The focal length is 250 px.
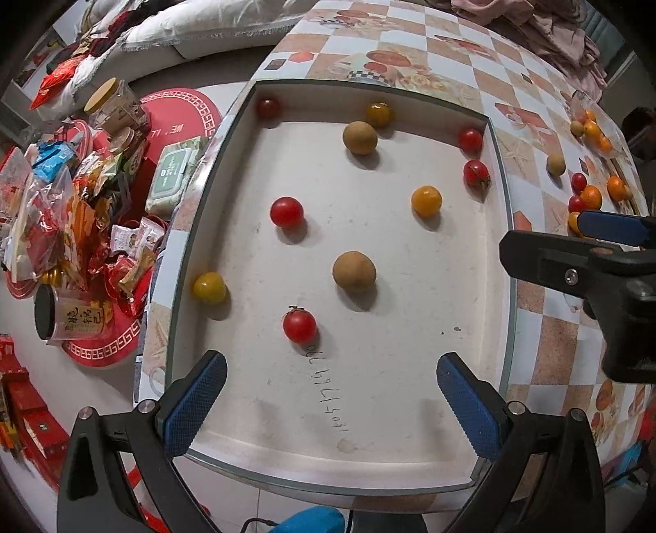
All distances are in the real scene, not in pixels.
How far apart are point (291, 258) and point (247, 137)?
11.6 centimetres

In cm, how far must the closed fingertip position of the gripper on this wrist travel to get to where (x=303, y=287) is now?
4.8

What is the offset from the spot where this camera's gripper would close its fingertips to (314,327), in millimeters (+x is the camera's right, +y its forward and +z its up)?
(-9, 19, 6)

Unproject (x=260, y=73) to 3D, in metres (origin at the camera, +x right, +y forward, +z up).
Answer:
(-0.081, 0.210, 0.238)

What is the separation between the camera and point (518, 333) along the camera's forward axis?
6.37 inches

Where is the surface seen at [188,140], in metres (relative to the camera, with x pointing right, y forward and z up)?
(-0.256, 0.354, 0.252)

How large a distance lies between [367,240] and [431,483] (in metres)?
0.173

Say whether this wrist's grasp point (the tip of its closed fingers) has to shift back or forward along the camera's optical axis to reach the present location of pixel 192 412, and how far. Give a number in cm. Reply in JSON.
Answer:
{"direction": "back", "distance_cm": 5.8}

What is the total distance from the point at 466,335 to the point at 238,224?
0.183 metres

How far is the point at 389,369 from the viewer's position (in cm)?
15.4

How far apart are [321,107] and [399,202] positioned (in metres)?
0.115

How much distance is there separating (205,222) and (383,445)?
0.195 metres

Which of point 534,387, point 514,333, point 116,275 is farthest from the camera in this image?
point 116,275

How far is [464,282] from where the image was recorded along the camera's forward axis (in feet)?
0.538

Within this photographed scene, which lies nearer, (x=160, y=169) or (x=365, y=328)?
(x=365, y=328)

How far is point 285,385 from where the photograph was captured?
0.153 meters

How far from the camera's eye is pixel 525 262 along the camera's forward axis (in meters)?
0.075

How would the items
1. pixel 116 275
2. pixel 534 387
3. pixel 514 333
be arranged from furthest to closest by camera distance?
pixel 116 275 → pixel 534 387 → pixel 514 333

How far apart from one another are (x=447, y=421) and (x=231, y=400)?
155 mm

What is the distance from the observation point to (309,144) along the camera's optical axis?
0.609ft

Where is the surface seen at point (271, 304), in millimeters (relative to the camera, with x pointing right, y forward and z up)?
(-39, 162, -16)

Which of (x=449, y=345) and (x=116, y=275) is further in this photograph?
(x=116, y=275)

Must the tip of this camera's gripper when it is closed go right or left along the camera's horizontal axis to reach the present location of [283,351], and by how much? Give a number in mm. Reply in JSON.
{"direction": "left", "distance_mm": 30}

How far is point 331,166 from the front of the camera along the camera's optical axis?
18.1 centimetres

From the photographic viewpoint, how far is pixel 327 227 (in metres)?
0.171

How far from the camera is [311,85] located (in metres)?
0.167

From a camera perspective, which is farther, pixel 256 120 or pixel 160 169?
pixel 160 169
